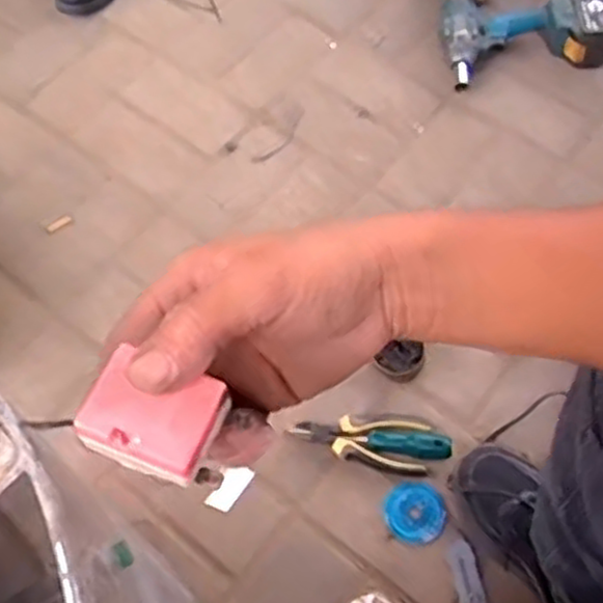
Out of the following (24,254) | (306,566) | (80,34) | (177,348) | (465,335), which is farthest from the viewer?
(80,34)

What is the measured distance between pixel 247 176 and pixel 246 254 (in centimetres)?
78.7

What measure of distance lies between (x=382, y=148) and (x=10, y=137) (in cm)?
52.2

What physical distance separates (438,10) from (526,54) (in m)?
0.15

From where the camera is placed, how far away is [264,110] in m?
1.10

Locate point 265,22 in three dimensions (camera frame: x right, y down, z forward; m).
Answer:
(-0.055, -0.430, 1.177)

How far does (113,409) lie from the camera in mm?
267

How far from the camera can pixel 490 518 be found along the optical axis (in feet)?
2.62

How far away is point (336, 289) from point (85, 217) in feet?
2.67

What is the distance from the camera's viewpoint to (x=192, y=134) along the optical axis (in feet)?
3.55

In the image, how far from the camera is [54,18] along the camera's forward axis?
1192 millimetres

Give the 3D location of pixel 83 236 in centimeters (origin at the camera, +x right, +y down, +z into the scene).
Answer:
(-28.6, -8.7, 103.2)

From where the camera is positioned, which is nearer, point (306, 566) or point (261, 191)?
point (306, 566)

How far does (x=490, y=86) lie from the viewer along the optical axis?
1.10m

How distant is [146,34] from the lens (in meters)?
1.17

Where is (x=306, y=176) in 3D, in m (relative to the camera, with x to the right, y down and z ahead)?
(0.008, -0.171, 1.052)

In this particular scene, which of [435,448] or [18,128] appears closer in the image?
[435,448]

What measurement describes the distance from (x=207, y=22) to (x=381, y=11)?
10.59 inches

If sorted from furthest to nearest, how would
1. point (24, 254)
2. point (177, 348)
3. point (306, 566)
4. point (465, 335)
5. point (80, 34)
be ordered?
1. point (80, 34)
2. point (24, 254)
3. point (306, 566)
4. point (465, 335)
5. point (177, 348)

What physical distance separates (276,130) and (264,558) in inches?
22.61

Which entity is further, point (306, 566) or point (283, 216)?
point (283, 216)

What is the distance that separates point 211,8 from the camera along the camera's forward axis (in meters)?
1.20

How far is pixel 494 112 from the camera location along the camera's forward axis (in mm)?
1078
